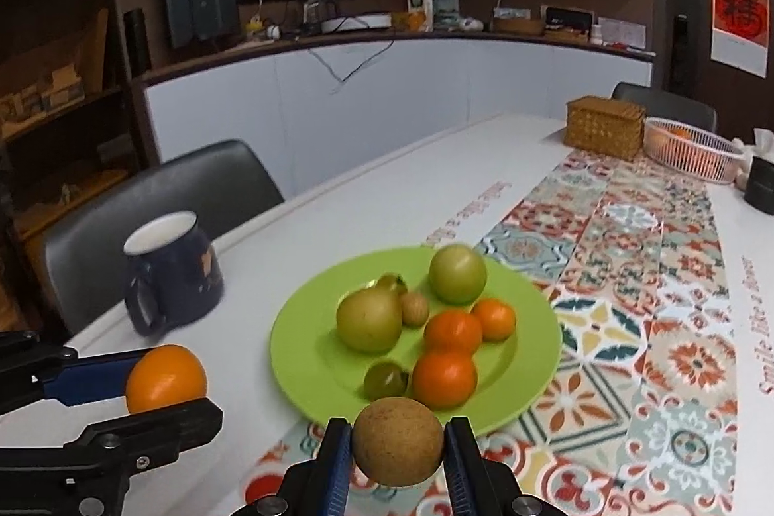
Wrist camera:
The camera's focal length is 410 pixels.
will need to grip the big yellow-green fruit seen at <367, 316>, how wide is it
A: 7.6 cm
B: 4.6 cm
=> B: 4.6 cm
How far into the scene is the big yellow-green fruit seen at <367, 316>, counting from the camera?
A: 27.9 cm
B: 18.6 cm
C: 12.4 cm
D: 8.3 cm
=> A: 27.9 cm
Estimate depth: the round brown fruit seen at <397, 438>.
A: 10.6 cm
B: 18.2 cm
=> A: 10.6 cm
